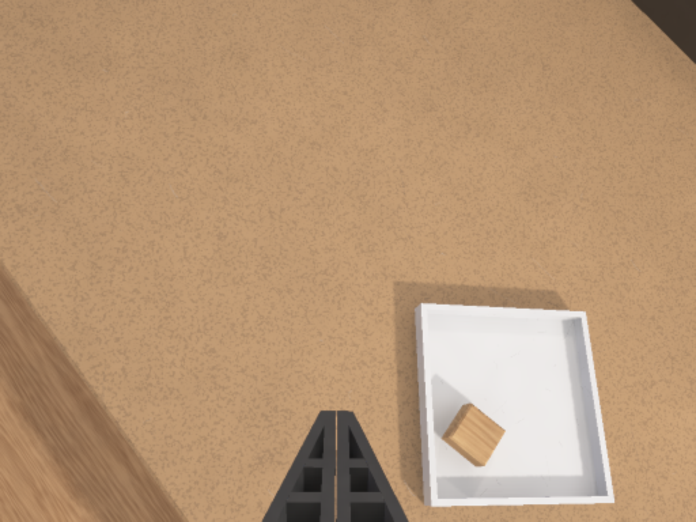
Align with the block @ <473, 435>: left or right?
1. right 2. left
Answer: 1.
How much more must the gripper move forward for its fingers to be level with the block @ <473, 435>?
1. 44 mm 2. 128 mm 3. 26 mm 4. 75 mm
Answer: 2.
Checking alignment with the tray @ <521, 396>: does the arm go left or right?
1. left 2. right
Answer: 2.
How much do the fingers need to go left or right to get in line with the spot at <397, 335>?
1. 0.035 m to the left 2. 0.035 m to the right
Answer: 2.
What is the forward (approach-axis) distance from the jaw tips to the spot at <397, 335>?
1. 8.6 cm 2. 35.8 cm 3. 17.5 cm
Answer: 3.
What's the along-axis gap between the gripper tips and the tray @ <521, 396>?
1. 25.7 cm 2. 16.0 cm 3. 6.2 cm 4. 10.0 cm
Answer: 2.
